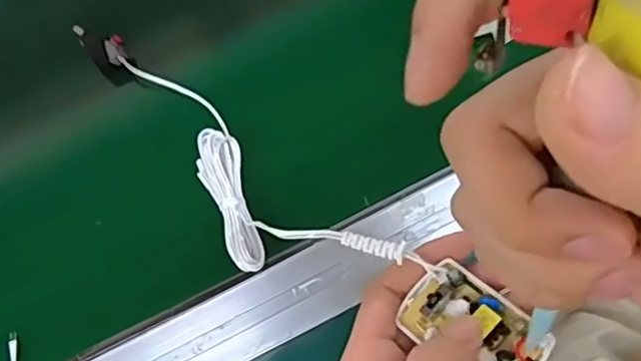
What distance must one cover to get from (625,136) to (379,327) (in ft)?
0.597

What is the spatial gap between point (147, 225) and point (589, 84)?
438mm

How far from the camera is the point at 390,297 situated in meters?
0.286

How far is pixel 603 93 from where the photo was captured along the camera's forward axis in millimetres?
110

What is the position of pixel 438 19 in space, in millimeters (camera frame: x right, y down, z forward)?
(25, -34, 141)

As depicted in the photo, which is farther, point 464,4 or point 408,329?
point 408,329

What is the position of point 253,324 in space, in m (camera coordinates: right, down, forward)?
(-0.036, 0.078, 0.332)

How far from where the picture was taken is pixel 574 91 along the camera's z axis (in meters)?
0.107

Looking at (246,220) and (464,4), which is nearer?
(464,4)

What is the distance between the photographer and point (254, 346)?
1.064 ft

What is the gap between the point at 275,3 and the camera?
21.75 inches

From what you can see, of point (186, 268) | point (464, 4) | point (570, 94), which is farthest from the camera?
point (186, 268)

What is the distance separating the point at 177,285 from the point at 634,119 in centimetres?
43.0

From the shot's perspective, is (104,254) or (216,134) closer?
(216,134)

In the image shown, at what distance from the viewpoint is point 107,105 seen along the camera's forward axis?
0.514 m

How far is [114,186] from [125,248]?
0.052 meters

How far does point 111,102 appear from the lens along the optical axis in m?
0.515

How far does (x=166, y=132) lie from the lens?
0.527 meters

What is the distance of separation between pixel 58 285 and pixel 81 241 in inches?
1.55

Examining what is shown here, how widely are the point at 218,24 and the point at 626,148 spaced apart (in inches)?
18.61

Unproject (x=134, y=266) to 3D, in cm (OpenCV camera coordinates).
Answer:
(-14.9, 6.8, 48.5)

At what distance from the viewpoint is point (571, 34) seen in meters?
0.133

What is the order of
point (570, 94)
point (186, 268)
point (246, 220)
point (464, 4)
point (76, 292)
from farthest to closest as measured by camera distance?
1. point (186, 268)
2. point (76, 292)
3. point (246, 220)
4. point (464, 4)
5. point (570, 94)
